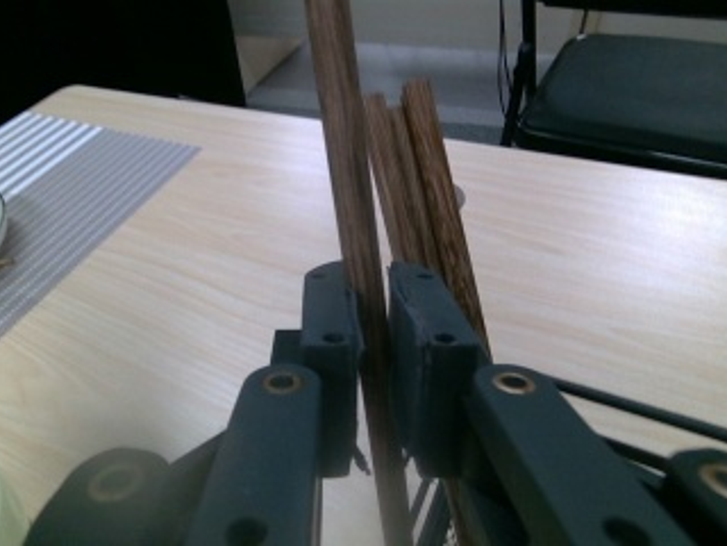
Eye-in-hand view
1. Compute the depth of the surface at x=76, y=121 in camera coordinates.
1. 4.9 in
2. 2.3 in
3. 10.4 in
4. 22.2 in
4
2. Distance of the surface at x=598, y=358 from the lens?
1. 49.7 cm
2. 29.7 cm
2
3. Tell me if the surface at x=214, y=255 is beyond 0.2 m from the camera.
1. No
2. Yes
2
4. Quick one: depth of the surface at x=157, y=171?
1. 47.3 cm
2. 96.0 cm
1
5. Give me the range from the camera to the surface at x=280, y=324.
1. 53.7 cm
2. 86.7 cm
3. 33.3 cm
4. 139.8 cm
3
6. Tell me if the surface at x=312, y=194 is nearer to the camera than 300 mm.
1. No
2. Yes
1
